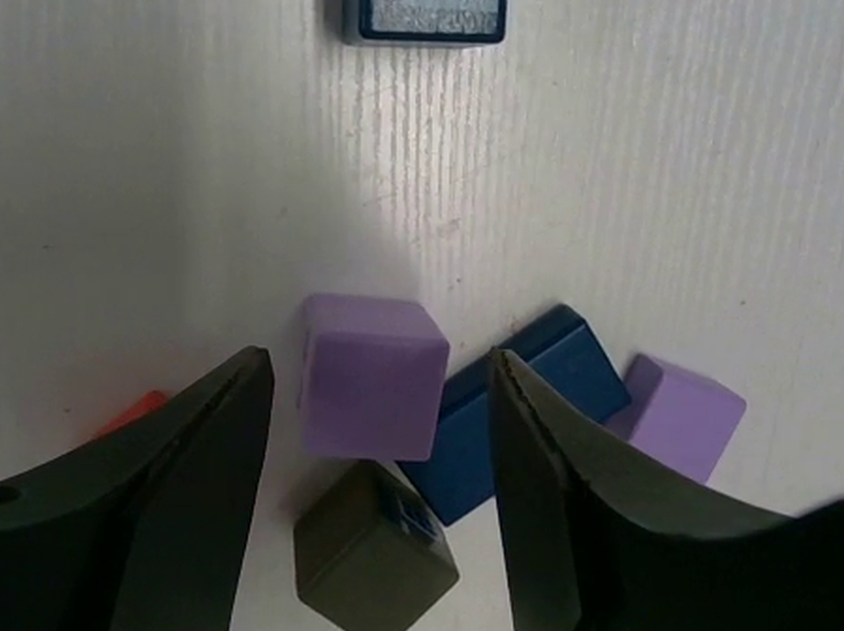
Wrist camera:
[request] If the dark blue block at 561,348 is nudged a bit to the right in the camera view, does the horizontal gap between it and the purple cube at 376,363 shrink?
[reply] no
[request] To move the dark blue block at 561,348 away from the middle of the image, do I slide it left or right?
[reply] right
